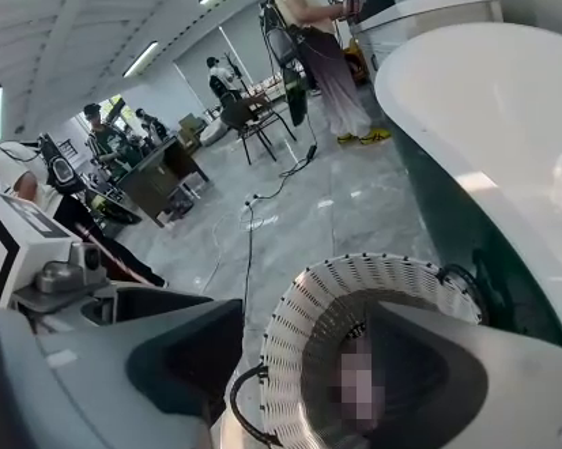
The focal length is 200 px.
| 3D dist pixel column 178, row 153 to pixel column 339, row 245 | 2394 mm |
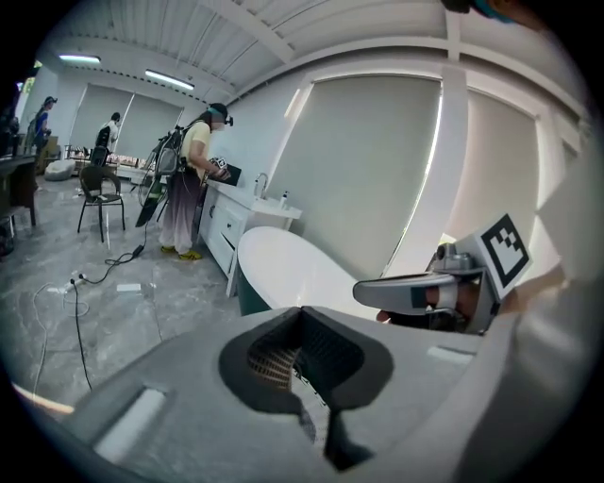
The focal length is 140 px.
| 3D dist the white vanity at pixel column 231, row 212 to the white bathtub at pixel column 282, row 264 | 581 mm |
